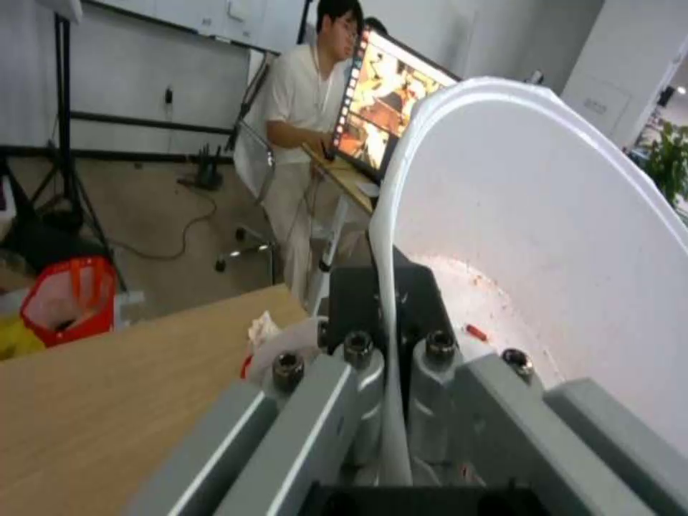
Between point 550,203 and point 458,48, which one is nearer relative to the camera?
point 550,203

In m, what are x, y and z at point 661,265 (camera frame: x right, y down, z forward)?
(0.175, 0.003, 0.189)

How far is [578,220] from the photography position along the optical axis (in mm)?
209

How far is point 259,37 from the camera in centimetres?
271.1

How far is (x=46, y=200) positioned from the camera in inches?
71.61

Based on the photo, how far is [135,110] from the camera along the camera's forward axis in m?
2.422

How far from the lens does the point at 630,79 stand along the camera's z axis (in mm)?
4238

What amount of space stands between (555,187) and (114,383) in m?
0.586

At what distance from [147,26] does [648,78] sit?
5.284m

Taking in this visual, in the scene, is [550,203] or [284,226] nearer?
[550,203]

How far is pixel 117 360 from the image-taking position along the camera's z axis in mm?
543

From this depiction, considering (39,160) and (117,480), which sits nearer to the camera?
(117,480)

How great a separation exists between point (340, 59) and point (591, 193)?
6.084ft

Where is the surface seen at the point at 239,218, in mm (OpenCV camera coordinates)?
(-777, -233, 2637)

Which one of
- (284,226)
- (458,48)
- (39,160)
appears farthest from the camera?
(458,48)

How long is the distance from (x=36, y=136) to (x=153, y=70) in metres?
0.753

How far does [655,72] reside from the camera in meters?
4.066

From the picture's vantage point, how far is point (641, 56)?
13.574 ft

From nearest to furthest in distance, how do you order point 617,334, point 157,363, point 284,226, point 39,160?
point 617,334, point 157,363, point 284,226, point 39,160

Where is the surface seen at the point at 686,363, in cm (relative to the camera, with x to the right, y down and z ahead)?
(18.2, 4.2, 18.2)

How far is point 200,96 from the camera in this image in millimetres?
2708

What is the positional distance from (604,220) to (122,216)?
8.083 feet

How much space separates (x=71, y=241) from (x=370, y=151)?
1.475m
